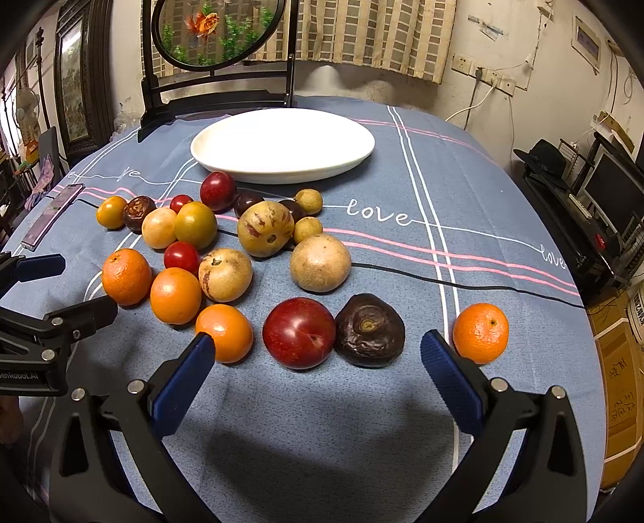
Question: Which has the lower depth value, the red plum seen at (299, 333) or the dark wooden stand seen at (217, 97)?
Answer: red plum

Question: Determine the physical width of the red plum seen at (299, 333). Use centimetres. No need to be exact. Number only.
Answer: 4

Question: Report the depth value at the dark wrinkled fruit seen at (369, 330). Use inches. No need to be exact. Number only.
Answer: 5

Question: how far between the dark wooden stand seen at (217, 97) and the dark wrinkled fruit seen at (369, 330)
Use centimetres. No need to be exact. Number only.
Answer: 54

